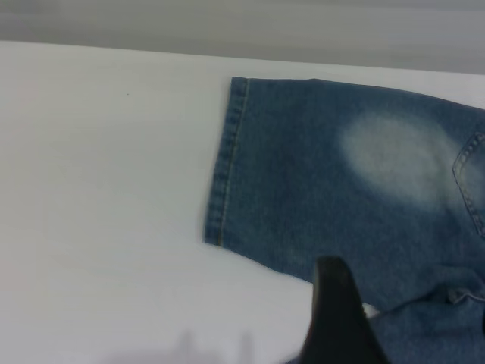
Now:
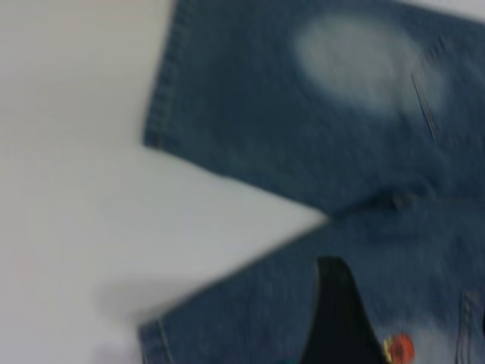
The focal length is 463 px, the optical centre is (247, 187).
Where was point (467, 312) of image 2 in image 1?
out of view
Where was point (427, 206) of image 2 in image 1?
[481, 301]
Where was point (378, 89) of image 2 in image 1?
[422, 184]
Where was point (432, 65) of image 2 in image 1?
[471, 161]
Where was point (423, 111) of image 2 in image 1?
[466, 205]
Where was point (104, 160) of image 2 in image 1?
[168, 255]
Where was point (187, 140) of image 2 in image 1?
[245, 235]
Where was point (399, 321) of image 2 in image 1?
out of view
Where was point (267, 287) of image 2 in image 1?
out of view
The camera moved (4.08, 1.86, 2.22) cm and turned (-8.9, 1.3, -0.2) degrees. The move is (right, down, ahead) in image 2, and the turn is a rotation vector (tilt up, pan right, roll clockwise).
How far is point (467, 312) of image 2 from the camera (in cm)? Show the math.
Same point in image 1: out of view, so can't triangulate
Depth by eye ~ 40.8 cm
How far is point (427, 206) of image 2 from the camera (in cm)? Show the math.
Same point in image 1: (481, 301)
Lens distortion: small
With the camera's turn undone = (481, 301) rotated by (8.9, -1.3, 0.2) degrees = (462, 227)
Disparity in x = 462 - 427 = 35 px
Pixels from centre = 462 - 247 = 215 px
Depth = (focal length * move right - pixels from centre * move ahead) / disparity = (463 * 4.08 - 215 * 2.22) / 35 = (1889.04 - 477.3) / 35 = 1411.74 / 35 = 40.3 cm
